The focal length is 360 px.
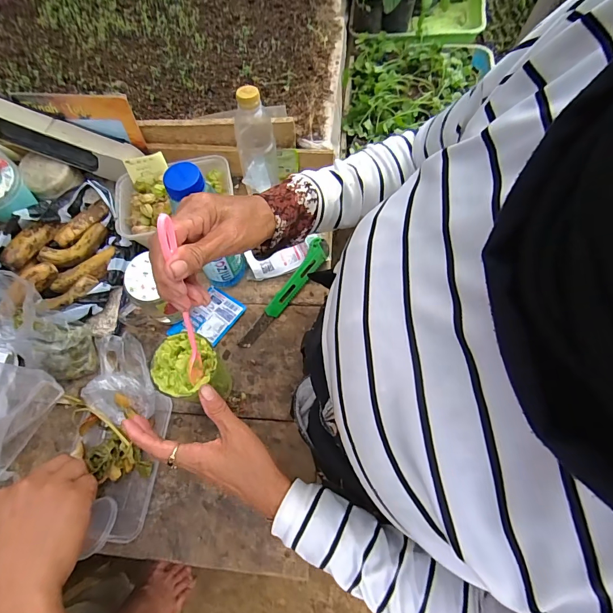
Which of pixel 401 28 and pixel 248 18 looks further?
pixel 401 28

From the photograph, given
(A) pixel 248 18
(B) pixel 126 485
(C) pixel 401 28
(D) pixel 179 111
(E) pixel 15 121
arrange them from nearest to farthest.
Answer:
(B) pixel 126 485
(E) pixel 15 121
(D) pixel 179 111
(A) pixel 248 18
(C) pixel 401 28

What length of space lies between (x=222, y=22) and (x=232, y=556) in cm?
92.3

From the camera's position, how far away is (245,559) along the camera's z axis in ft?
1.329

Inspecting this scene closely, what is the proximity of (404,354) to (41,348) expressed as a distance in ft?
1.510

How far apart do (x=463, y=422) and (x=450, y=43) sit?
0.909m

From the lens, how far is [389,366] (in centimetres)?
22.7

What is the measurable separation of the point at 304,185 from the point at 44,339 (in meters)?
0.380

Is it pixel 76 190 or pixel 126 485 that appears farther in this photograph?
pixel 76 190

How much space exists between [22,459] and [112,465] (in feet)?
0.462

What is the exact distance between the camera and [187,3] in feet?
2.427

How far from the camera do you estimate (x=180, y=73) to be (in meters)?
0.645

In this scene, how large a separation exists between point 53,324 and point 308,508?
38.2cm

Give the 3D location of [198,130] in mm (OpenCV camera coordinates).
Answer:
(-172, -281, 554)

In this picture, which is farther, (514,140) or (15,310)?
(15,310)

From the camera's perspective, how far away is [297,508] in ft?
1.081

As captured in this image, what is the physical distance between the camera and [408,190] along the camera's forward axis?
0.274m

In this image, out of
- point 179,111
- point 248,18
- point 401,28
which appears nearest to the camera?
point 179,111

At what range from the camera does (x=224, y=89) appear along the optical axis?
63.1 centimetres

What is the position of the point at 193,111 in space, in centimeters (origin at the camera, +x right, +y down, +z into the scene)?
(-19.8, -34.0, 60.3)

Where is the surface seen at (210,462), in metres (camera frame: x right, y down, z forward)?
(-0.091, 0.146, 0.339)

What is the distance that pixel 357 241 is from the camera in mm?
288

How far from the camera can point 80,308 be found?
1.558 ft
